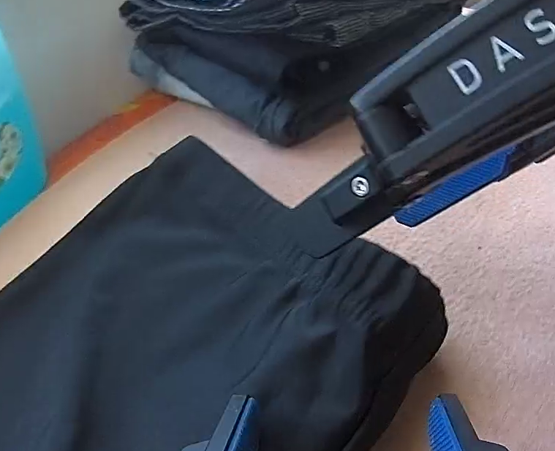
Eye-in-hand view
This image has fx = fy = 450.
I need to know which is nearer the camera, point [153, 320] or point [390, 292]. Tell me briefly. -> point [390, 292]
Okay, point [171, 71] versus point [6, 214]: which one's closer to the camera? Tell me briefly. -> Point [6, 214], I think.
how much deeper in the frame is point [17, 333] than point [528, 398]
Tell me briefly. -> Just about 2.2in.
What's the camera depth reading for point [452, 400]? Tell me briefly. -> About 4.0in from the camera.
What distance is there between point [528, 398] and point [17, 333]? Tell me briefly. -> roughly 9.2in
